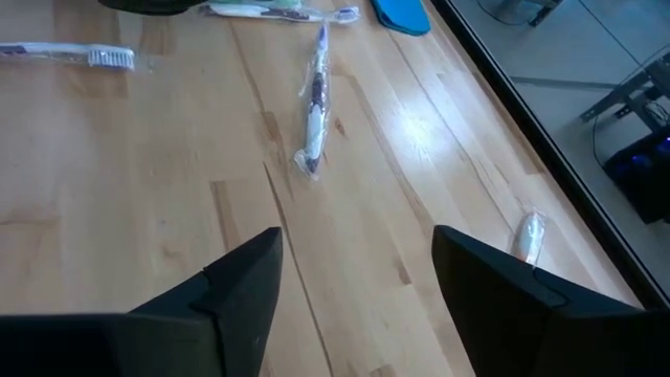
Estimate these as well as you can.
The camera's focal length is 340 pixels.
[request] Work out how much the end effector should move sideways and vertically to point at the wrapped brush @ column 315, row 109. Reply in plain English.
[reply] That's 1.1 in left and 0.4 in up.
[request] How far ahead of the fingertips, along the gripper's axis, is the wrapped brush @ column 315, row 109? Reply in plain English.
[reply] Roughly 8.7 in ahead of the tips.
